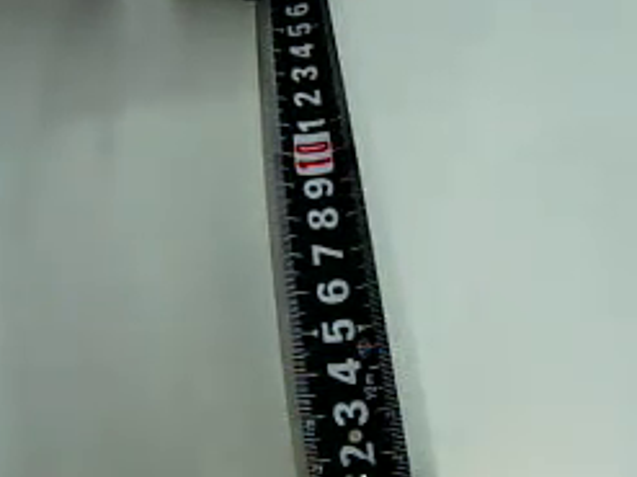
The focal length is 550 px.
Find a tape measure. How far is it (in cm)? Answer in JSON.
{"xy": [341, 367], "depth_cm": 12.0}
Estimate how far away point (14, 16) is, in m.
0.199
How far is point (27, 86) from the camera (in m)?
0.182
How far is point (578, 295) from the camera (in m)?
0.146
